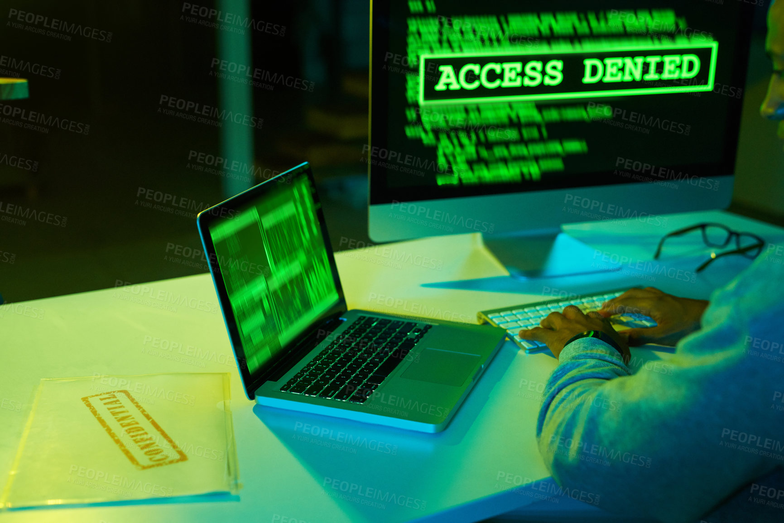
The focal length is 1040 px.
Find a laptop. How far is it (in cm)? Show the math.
Pixel: (321, 324)
Edge pixels: (199, 216), (451, 419)
Size in the image = sqrt((451 - 199)**2 + (419 - 216)**2) = 324 px
Real size ~ 35.7 cm
Depth = focal length * real size / size in the image = 1040 * 35.7 / 324 = 114.6 cm
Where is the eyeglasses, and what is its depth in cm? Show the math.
Pixel: (720, 241)
Edge pixels: (661, 238), (764, 244)
Size in the image = sqrt((764 - 661)**2 + (244 - 238)**2) = 103 px
Real size ~ 16.1 cm
Depth = focal length * real size / size in the image = 1040 * 16.1 / 103 = 162.6 cm
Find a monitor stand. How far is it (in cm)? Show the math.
Pixel: (546, 256)
Edge pixels: (485, 246), (620, 266)
Size in the image = sqrt((620 - 485)**2 + (266 - 246)**2) = 136 px
Real size ~ 19.9 cm
Depth = focal length * real size / size in the image = 1040 * 19.9 / 136 = 152.2 cm
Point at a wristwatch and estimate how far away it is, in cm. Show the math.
Pixel: (597, 337)
Edge pixels: (569, 338), (620, 347)
Size in the image = sqrt((620 - 569)**2 + (347 - 338)**2) = 52 px
Real size ~ 5.6 cm
Depth = focal length * real size / size in the image = 1040 * 5.6 / 52 = 112.0 cm
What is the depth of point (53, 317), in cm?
129.8
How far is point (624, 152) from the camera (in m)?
1.48
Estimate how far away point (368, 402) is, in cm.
107.2
